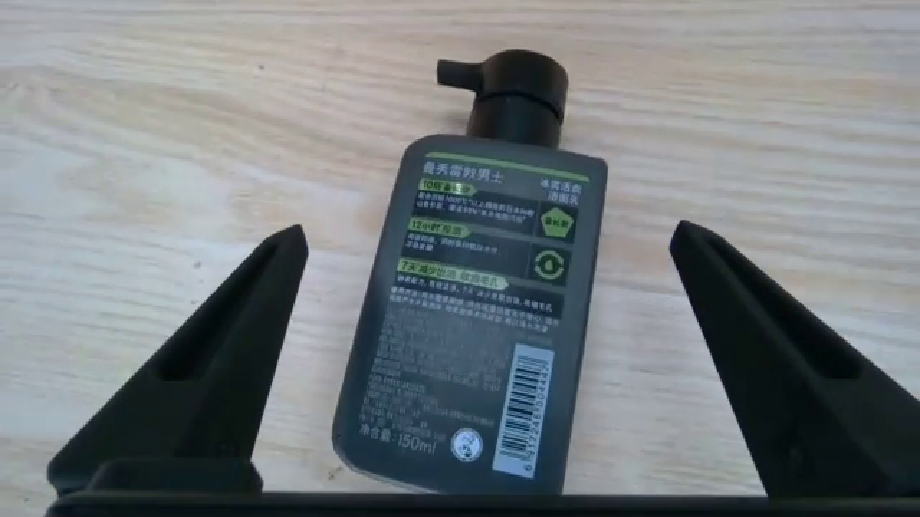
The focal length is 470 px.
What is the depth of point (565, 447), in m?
0.116
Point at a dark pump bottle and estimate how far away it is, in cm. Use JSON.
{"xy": [452, 425], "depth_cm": 11.8}
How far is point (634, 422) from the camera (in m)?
0.155
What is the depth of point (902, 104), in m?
0.181
